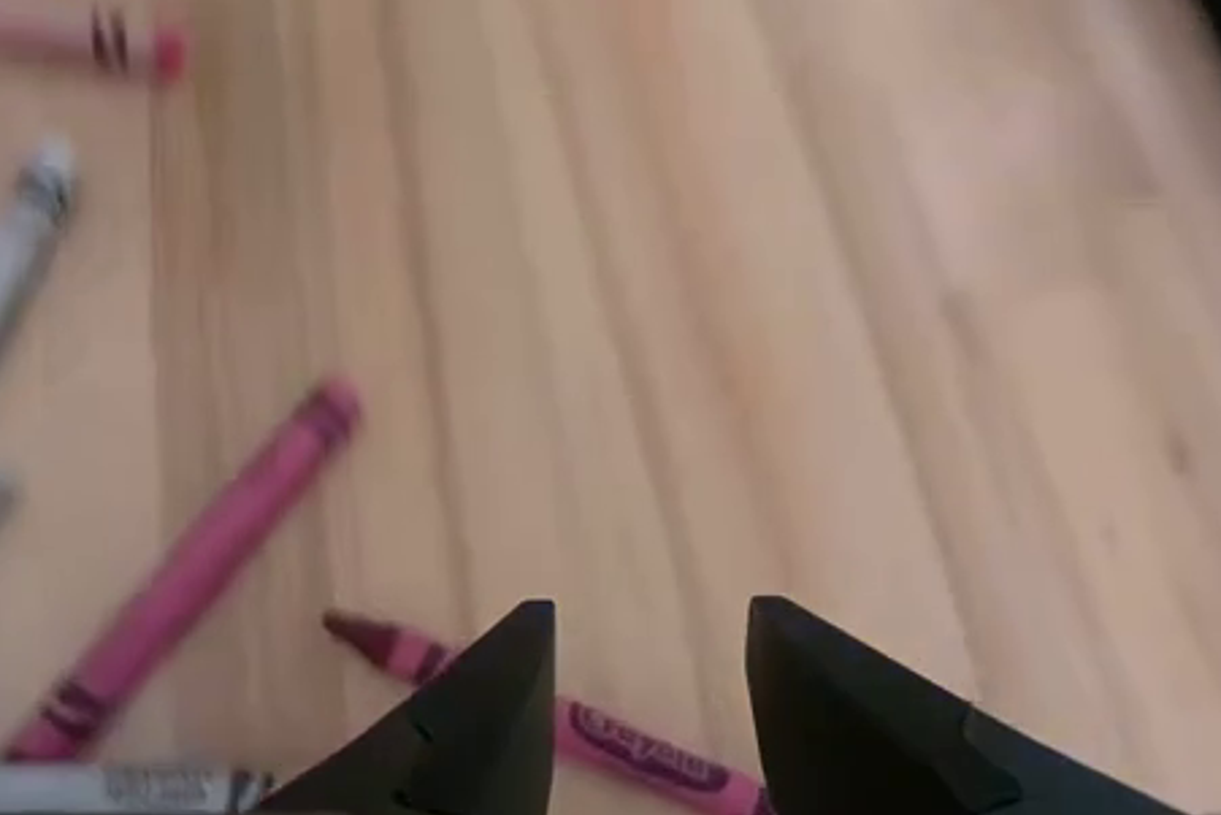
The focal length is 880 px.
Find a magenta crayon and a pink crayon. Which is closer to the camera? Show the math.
Magenta crayon: at (234, 526), depth ≈ 14.9 cm
Pink crayon: at (58, 39), depth ≈ 18.0 cm
Compare the depths: 14.9 < 18.0
Closer to the camera: magenta crayon
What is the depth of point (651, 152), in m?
0.197
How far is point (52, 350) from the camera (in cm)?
15.9
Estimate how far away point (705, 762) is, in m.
0.153
